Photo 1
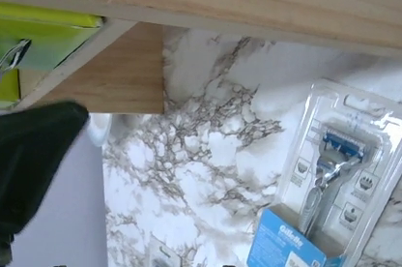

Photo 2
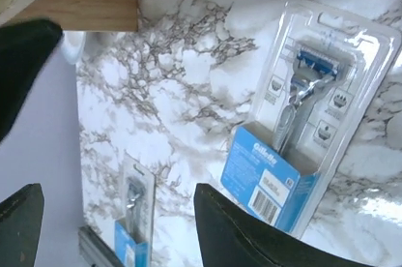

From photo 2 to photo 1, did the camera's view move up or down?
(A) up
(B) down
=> (A) up
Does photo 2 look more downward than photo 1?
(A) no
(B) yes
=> (B) yes
